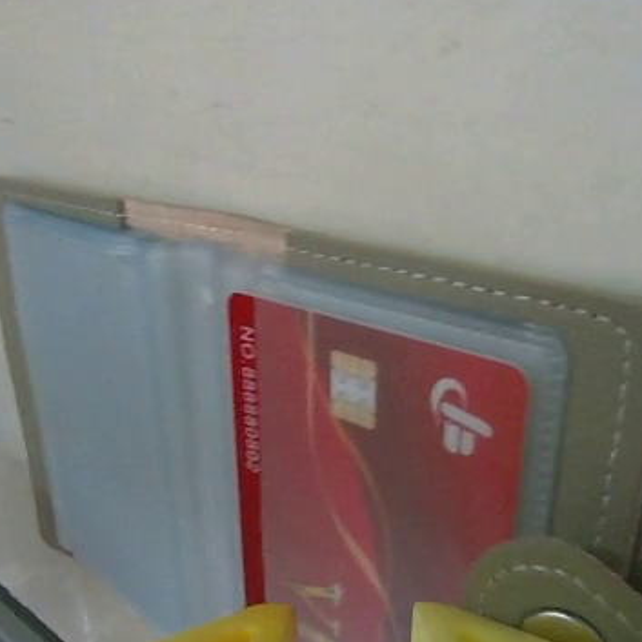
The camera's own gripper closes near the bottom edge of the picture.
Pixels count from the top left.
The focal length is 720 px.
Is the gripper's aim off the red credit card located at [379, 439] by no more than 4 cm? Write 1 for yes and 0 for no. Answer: 1
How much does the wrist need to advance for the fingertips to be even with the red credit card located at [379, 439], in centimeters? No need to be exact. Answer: 2 cm.
